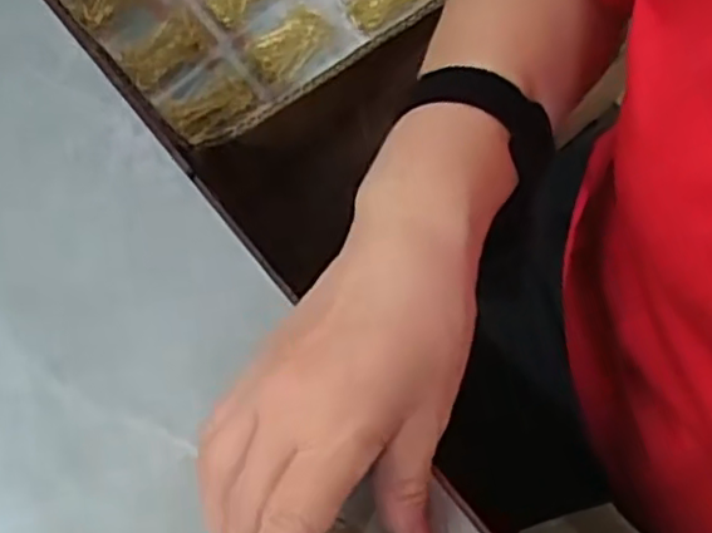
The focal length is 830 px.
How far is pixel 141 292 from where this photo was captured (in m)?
0.357

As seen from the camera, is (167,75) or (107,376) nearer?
(107,376)

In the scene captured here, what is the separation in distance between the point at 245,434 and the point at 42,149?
183 mm

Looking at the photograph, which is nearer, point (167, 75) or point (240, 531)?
point (240, 531)

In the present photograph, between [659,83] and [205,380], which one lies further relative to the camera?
[205,380]

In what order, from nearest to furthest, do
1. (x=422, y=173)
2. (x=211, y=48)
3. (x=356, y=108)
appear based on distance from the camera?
(x=422, y=173)
(x=356, y=108)
(x=211, y=48)

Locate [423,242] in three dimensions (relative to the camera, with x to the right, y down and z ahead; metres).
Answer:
(0.025, -0.009, 0.304)

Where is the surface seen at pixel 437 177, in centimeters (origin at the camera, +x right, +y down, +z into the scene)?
(3.1, -3.4, 31.4)

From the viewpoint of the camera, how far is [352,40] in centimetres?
66.9

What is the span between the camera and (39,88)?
0.407 metres

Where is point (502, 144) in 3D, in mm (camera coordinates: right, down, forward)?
(60, -49, 334)

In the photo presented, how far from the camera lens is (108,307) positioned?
0.357 m

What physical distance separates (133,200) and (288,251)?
0.830 feet

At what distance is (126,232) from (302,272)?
0.942ft

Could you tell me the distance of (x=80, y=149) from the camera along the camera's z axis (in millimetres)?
390

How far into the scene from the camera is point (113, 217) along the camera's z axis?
37.4 cm

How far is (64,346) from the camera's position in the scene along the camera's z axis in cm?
35.5

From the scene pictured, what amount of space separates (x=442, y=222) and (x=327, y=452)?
94 mm

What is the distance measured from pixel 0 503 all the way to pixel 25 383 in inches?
1.88

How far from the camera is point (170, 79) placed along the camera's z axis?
2.252 ft

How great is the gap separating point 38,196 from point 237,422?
15.5 cm

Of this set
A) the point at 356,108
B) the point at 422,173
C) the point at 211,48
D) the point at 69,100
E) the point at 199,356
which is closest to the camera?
the point at 422,173

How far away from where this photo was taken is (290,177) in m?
0.554
